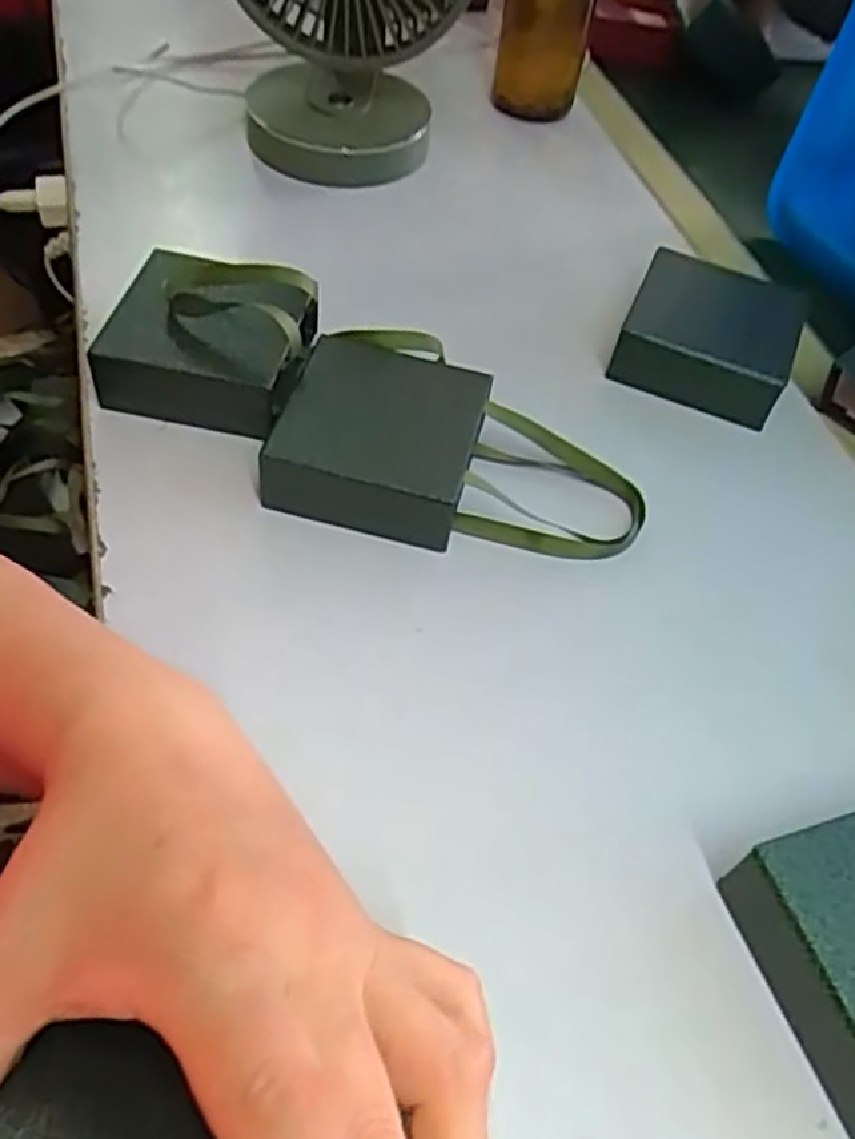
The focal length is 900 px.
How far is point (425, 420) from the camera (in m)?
0.403
